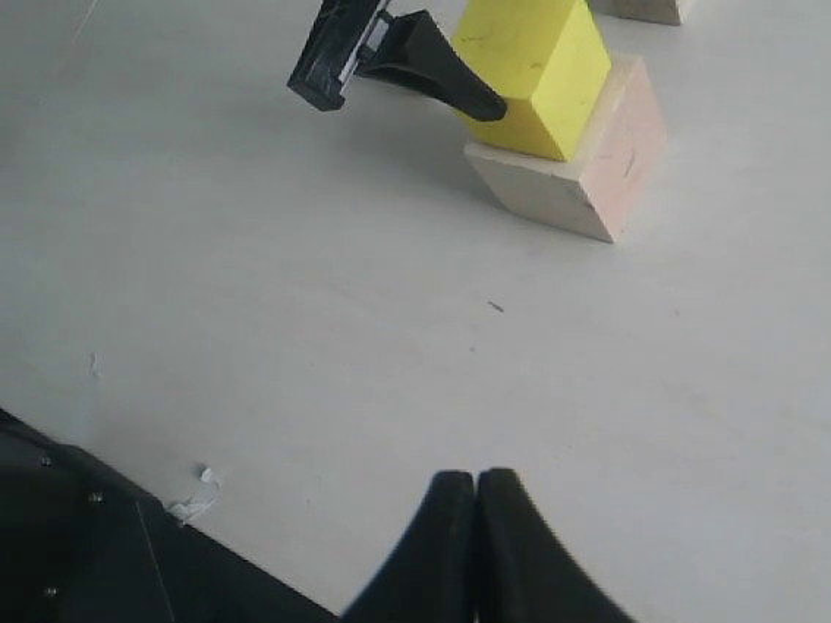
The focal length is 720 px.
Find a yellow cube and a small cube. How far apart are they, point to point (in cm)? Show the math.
Yellow cube: at (538, 52), depth ≈ 34.6 cm
Small cube: at (584, 197), depth ≈ 40.0 cm
Offset across the image ≈ 6.7 cm
Depth offset = 40.0 - 34.6 = 5.4 cm
Straight-line distance = √(offset across the image² + depth offset²) = √(6.7² + 5.4²) = 8.6 cm
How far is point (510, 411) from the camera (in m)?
0.442
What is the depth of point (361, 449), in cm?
47.9
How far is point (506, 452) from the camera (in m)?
0.434
